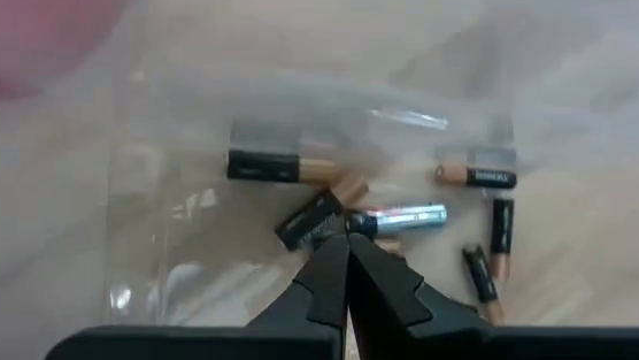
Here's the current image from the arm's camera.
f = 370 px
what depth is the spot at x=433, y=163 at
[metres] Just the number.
0.210
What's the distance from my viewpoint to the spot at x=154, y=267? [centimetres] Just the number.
18.0
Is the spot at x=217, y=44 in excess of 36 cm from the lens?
no
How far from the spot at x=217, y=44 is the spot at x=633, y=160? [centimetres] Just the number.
26.5
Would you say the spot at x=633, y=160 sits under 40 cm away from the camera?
yes
